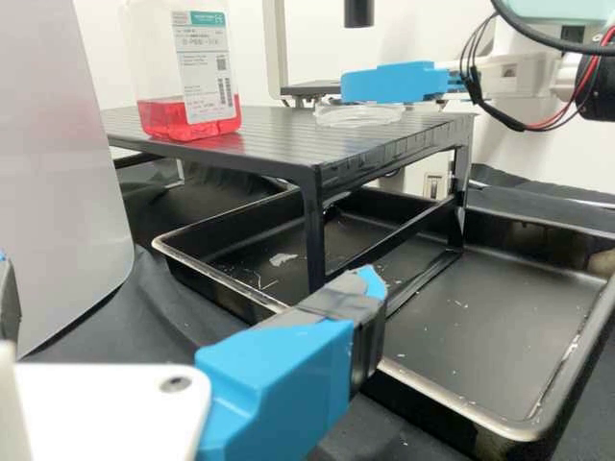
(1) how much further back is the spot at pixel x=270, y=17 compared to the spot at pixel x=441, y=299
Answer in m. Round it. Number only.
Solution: 0.27
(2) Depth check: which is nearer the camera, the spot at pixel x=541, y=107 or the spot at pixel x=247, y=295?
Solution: spot at pixel x=247, y=295
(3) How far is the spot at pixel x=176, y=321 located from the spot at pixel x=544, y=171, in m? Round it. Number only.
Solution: 0.63
